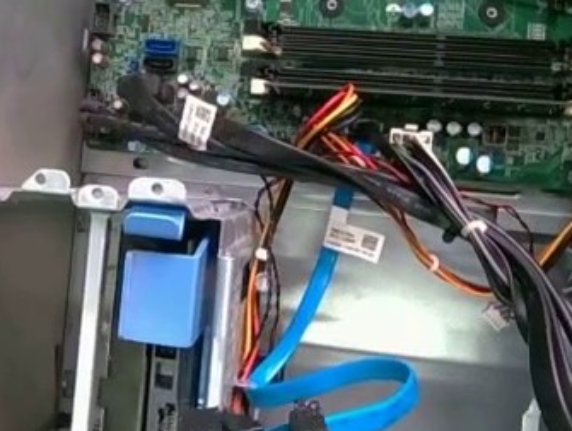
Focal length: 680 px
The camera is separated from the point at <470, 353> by thirty-five centimetres.
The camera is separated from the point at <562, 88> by thirty-one centimetres.
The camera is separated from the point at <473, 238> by twenty-six centimetres.
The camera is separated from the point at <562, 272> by thirty-one centimetres.
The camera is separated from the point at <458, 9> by thirty-two centimetres.
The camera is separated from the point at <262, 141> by twenty-six centimetres.
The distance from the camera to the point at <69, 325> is thirty-five centimetres.
